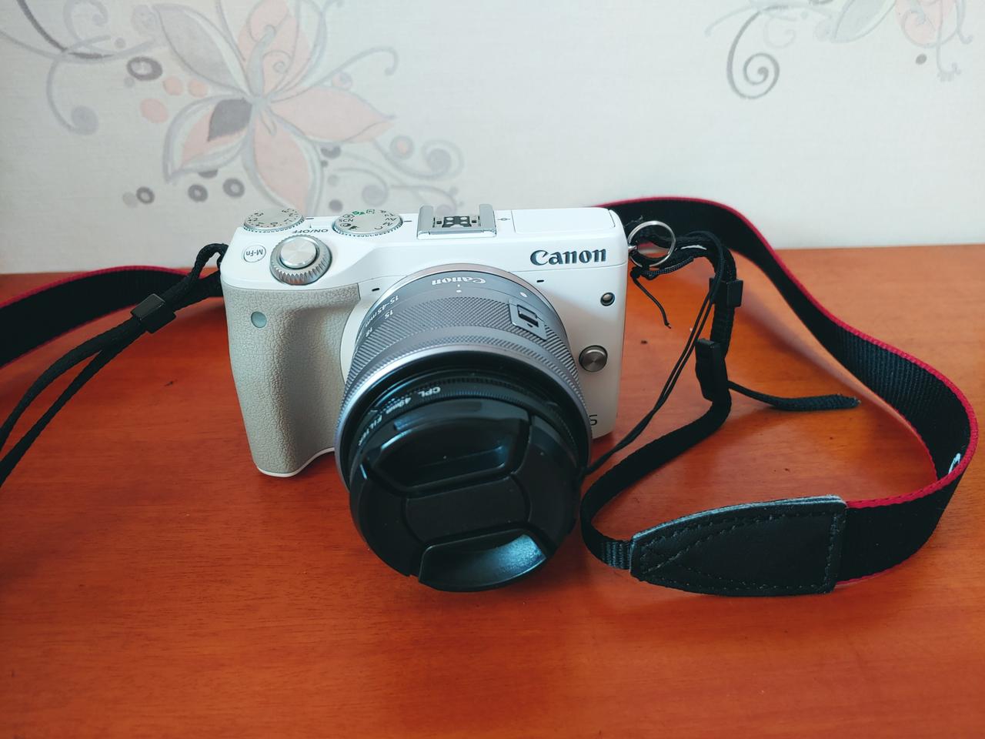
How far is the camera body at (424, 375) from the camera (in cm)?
18.7
